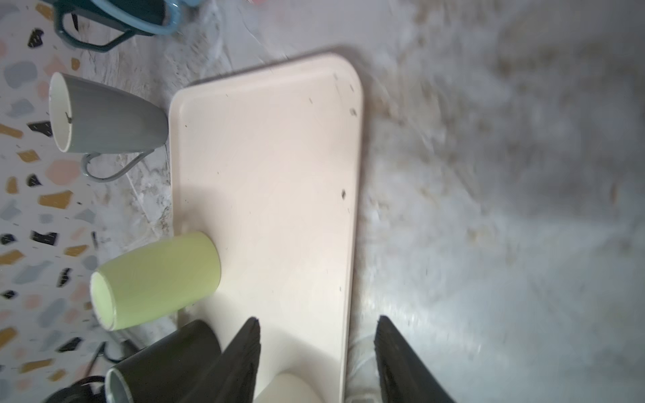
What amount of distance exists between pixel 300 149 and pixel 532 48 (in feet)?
0.53

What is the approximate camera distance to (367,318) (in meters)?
0.19

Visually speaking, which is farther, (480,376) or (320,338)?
(320,338)

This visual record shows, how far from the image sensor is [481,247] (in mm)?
145

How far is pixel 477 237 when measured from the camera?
0.478 feet

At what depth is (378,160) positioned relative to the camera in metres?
0.17

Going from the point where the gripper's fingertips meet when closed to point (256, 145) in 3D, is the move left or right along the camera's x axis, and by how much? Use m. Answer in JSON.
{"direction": "left", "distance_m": 0.063}

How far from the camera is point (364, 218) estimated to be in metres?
0.18

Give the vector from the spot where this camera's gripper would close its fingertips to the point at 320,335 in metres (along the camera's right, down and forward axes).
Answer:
(0.004, 0.070, 0.118)

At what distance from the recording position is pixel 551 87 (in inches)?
4.84

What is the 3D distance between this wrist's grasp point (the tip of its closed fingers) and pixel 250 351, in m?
0.03

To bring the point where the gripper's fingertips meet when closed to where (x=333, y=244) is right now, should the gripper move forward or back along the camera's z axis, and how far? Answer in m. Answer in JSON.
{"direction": "forward", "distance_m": 0.104}

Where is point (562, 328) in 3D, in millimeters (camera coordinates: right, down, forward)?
(139, 69, 128)

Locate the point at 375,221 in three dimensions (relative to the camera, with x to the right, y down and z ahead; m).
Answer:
(0.046, 0.016, 0.179)

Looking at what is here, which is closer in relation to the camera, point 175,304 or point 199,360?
point 175,304

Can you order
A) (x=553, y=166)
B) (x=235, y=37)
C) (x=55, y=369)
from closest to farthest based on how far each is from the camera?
(x=553, y=166)
(x=235, y=37)
(x=55, y=369)

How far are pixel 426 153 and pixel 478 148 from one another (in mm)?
30

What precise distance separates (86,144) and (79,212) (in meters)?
0.46

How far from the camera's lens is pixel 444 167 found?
0.498ft

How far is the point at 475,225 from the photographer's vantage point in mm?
146

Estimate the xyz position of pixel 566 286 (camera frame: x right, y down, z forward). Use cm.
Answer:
(13.9, 4.6, 12.6)

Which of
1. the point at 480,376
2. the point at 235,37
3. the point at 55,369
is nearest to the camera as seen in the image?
the point at 480,376

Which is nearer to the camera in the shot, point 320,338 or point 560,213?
point 560,213

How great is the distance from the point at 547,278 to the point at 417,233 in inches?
2.81

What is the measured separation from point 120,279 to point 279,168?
17.8 cm

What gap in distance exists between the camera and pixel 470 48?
140mm

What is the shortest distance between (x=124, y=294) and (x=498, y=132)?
0.32 meters
